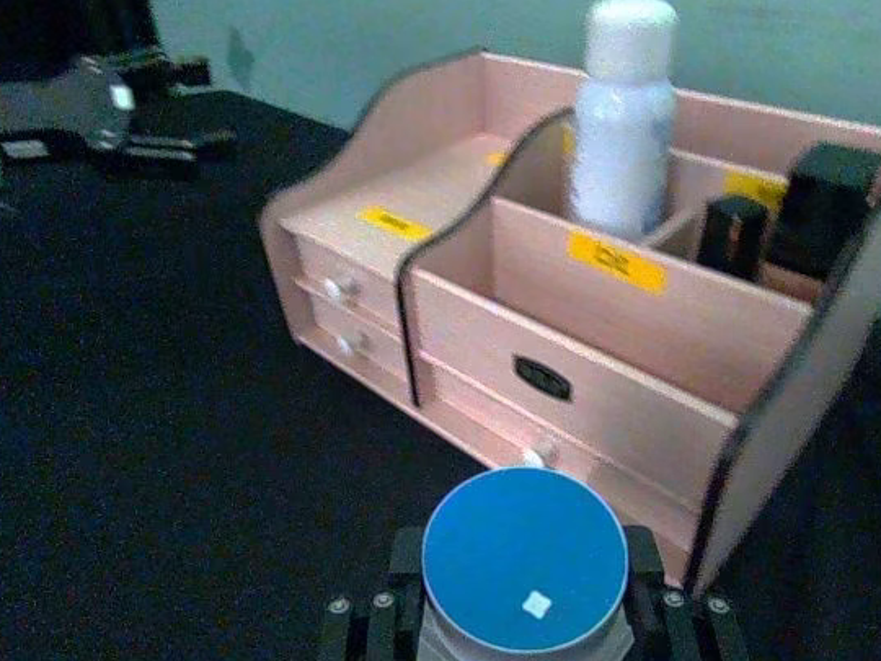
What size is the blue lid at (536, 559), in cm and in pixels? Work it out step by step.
Actual size ≈ 4.6 cm
Edge pixels: (423, 559), (627, 559)
Size in the image = 627 − 423 = 204 px
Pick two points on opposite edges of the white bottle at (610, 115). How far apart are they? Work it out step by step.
Actual size ≈ 4.2 cm
Edge pixels: (575, 113), (673, 119)
Size in the image = √((673 − 575)² + (119 − 113)²) = 98 px
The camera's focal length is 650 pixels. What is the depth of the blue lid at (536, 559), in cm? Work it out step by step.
Depth = focal length × actual size / size in the image = 650 × 4.6 / 204 = 14.7 cm
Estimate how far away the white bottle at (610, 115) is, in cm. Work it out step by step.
Depth = focal length × actual size / size in the image = 650 × 4.2 / 98 = 27.9 cm
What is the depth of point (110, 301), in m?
0.450
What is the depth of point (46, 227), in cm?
54.7
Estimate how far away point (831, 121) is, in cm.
30.2
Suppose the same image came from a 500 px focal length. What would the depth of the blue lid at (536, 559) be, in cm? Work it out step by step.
Depth = focal length × actual size / size in the image = 500 × 4.6 / 204 = 11.3 cm
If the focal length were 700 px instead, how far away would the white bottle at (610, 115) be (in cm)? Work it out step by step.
Depth = focal length × actual size / size in the image = 700 × 4.2 / 98 = 30.0 cm
